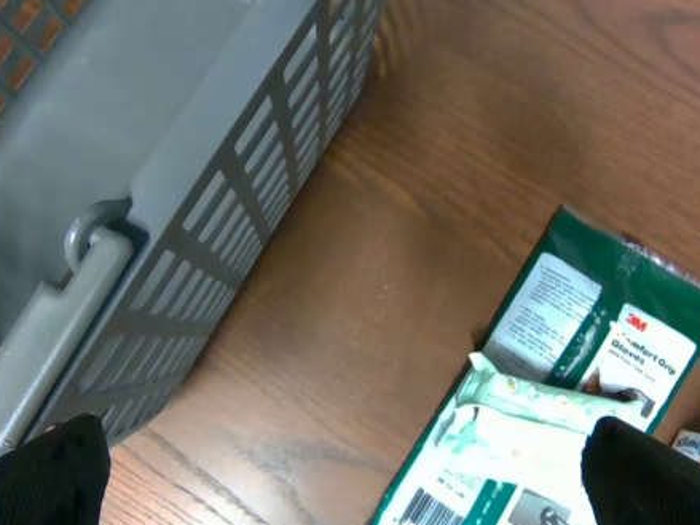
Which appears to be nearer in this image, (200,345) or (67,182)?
(200,345)

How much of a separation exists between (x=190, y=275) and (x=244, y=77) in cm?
10.6

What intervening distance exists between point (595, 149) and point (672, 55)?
11.3 centimetres

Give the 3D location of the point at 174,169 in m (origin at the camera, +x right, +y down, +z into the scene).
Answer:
(-0.047, -0.025, 0.139)

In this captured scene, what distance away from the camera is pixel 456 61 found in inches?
17.37

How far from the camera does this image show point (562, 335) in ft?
1.25

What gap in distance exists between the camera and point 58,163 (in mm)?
401

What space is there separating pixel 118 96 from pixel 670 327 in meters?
0.46

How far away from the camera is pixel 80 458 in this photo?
0.09 meters

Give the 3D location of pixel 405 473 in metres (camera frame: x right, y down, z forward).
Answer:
(0.040, 0.150, 0.369)

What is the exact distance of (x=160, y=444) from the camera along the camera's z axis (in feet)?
1.25

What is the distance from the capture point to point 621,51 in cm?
44.2

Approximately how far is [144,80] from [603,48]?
386 millimetres

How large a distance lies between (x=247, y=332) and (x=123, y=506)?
15.4cm

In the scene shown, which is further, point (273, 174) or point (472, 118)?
point (472, 118)

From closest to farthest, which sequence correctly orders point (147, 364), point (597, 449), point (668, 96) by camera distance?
point (597, 449)
point (147, 364)
point (668, 96)

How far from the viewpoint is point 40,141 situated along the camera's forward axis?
405mm

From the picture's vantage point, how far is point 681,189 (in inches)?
16.42

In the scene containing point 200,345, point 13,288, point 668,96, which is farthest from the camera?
point 668,96

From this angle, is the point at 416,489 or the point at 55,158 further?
the point at 55,158

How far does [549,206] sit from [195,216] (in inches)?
12.32

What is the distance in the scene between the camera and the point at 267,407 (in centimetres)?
38.6

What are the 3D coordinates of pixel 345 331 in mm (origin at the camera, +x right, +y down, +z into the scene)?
(-4, 52, 397)
